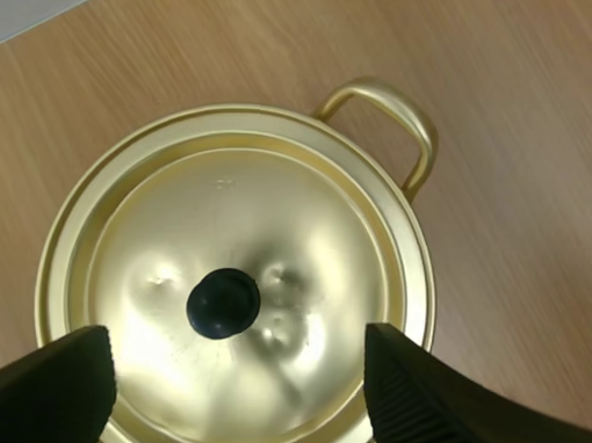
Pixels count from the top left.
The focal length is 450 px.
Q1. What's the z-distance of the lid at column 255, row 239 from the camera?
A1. Approx. 0.195 m

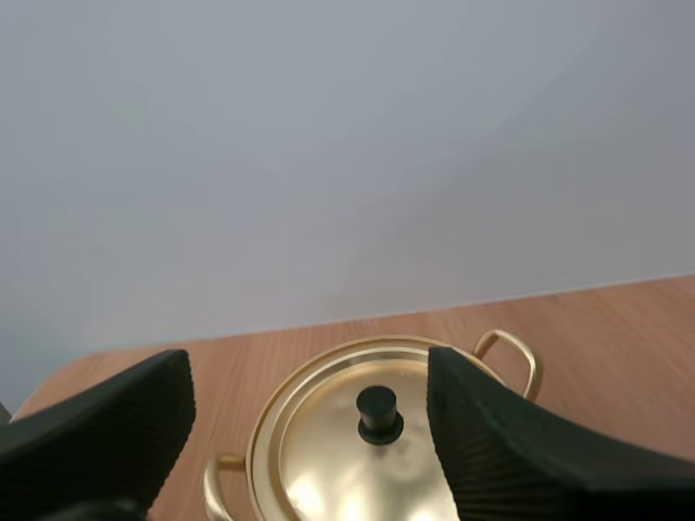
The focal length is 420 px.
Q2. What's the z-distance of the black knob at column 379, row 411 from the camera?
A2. Approx. 0.231 m

